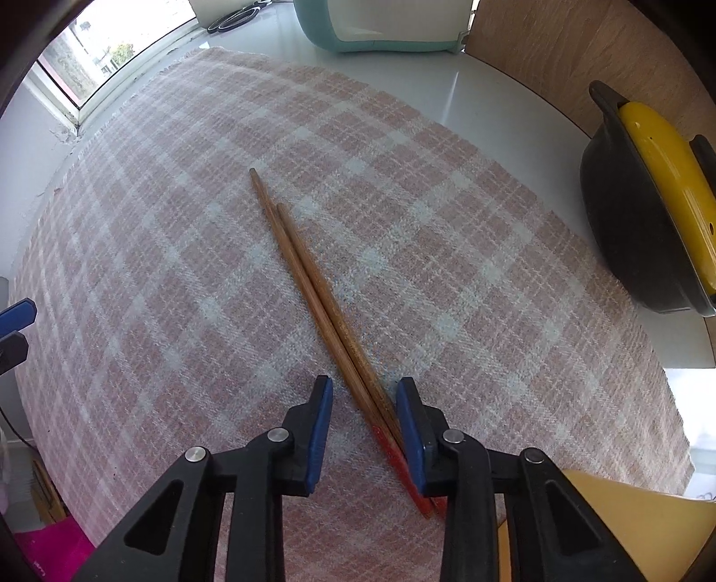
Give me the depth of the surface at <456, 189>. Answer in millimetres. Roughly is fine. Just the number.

142

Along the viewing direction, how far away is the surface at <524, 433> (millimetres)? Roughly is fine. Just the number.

119

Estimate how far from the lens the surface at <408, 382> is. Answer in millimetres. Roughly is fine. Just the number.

116

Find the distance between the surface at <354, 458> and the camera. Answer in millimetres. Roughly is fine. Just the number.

120

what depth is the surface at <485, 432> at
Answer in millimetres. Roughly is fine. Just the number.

120

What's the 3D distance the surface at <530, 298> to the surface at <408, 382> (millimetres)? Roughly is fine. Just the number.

83

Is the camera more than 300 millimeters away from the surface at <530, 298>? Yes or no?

no

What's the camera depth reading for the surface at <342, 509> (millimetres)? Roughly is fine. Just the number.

115

